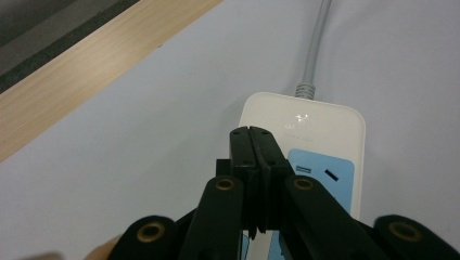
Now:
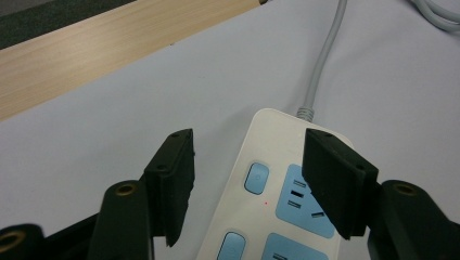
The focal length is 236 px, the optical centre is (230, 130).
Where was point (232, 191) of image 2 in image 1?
hidden
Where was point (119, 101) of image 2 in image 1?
[122, 108]
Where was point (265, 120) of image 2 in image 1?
[258, 105]
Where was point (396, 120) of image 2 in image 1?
[417, 81]
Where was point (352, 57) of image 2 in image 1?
[357, 20]
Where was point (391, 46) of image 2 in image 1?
out of view
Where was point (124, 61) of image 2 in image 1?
[125, 69]
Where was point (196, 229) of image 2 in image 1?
hidden
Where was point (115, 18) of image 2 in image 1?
[113, 30]
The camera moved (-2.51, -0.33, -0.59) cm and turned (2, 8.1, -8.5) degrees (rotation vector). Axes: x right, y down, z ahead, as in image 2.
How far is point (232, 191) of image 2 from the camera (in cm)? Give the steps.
In image 1: hidden, so can't triangulate
Estimated depth: about 13.8 cm
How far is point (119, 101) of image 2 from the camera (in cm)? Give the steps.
In image 1: (122, 108)
Lens distortion: small
Corrected for the turn = (122, 108) rotated by (-2, -8.1, 8.5) degrees = (84, 95)
Parallax in x = 84 - 119 = -35 px
Pixels from centre = 84 - 230 = -146 px
Depth = (focal length * move right - pixels from centre * move ahead) / parallax = (236 * (-2.51) - (-146) * (-0.59)) / (-35) = (-592.36 - 86.14) / (-35) = -678.5 / (-35) = 19.4 cm
